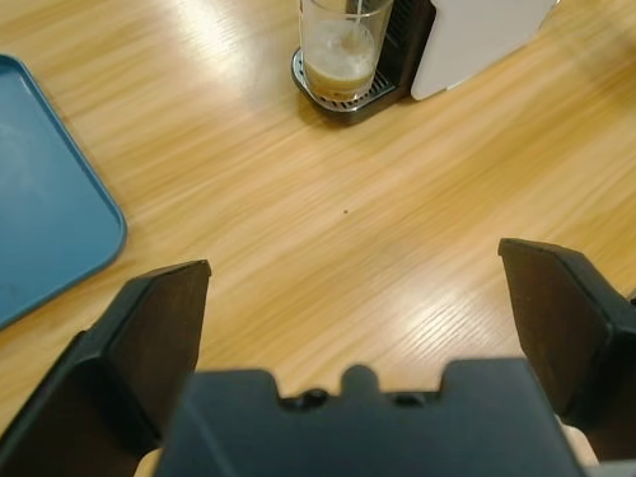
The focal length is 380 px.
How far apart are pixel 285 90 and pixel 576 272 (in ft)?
1.17

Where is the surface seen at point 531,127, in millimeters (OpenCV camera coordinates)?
(222, -115, 395)

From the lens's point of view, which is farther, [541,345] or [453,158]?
[453,158]

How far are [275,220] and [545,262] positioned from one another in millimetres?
264

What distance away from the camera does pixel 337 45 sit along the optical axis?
0.30 meters

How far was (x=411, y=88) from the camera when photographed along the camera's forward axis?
0.38 meters

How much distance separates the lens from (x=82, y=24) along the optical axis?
0.41m

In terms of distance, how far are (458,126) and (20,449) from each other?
0.41 meters

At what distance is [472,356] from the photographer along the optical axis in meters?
0.30

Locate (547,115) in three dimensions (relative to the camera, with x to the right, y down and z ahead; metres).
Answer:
(0.244, -0.131, 0.402)

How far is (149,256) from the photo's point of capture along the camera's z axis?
32.0 centimetres

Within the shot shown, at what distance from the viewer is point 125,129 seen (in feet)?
1.20

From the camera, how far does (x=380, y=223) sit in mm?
343

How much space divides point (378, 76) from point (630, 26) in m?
0.36

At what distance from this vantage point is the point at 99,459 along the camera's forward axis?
0.242 ft

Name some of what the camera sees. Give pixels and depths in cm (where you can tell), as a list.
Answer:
- coffee (340, 68): 32.4 cm
- clear glass (346, 29)

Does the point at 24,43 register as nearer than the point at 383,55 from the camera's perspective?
No

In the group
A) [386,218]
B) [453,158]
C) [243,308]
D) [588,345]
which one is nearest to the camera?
[588,345]
